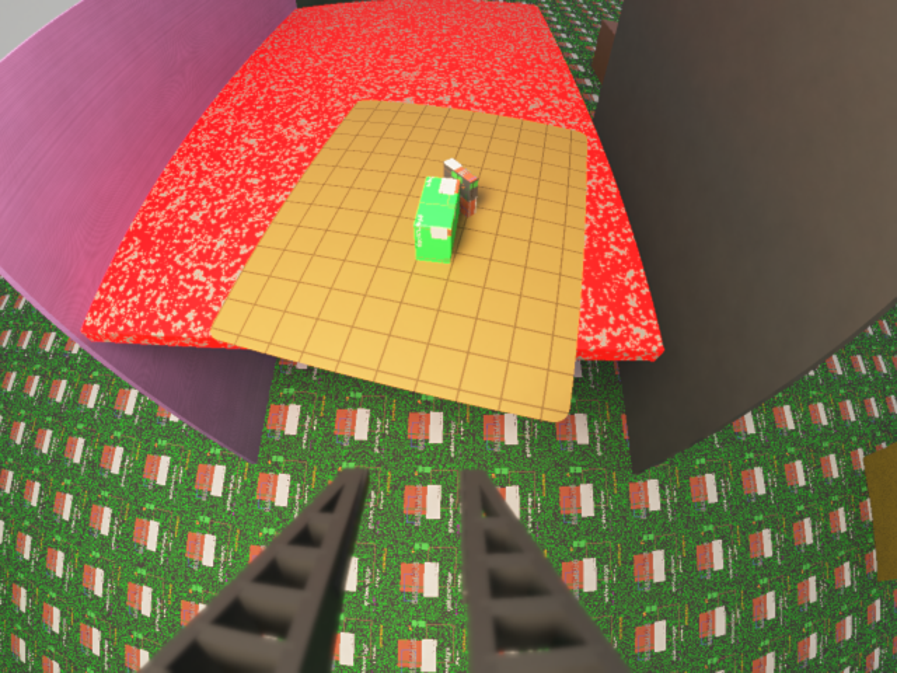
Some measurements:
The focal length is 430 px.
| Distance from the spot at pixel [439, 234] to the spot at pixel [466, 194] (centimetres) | 8.6 |
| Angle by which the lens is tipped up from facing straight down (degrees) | 29 |
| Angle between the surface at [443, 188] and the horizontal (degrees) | 0 |
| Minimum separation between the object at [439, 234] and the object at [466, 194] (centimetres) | 0.6 |
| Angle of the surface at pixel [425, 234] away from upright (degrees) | 0 |
